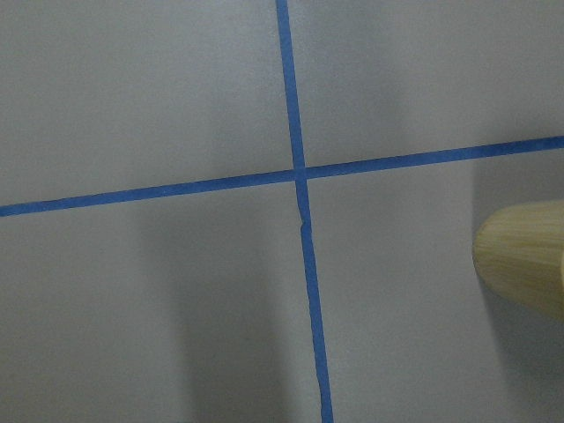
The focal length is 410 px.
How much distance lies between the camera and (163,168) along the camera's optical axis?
36.6 cm

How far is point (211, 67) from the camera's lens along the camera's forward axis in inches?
14.26

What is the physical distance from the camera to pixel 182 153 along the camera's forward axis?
1.197 feet

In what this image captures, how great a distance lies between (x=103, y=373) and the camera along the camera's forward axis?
373 mm

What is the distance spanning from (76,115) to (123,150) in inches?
2.19

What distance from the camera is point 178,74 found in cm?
36.5

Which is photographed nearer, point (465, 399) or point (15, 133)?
point (465, 399)

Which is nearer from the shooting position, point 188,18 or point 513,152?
point 513,152

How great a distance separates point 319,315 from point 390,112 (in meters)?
0.186

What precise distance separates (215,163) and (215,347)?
164mm

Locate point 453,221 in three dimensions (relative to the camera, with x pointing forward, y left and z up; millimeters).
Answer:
(345, -144, -10)

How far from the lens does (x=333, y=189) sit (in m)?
0.354

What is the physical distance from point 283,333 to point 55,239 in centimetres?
22.6

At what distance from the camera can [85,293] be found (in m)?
0.374

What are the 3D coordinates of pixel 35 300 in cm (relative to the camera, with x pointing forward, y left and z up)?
(37.8, 23.0, -8.4)

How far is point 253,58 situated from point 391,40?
12.0cm

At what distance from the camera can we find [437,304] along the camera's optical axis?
13.64 inches

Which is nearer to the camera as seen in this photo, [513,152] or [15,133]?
[513,152]

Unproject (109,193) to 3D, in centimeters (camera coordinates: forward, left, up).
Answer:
(37.0, 15.7, 1.5)

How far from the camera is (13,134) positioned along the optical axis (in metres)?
0.378

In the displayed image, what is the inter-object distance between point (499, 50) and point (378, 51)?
100 millimetres
